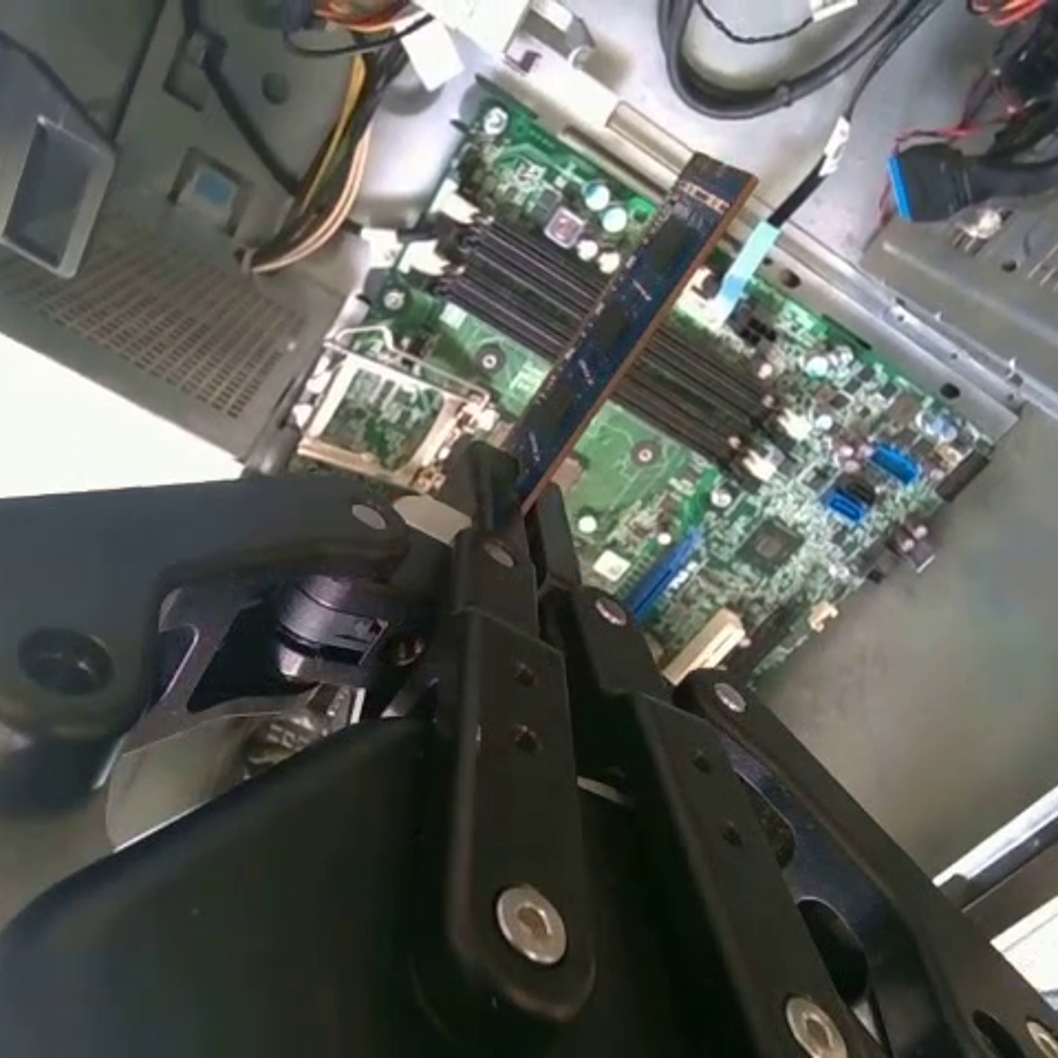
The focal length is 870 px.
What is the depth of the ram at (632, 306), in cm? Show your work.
Real size ≈ 5.9 cm
Endpoints: (518, 479), (727, 165)
Size in pixels = √((727 − 518)² + (479 − 165)²) = 377 px
Distance = focal length × real size ÷ size in pixels = 870 × 5.9 ÷ 377 = 13.6 cm
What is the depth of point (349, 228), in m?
0.320
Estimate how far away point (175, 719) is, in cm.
9.2
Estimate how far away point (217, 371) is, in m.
0.240
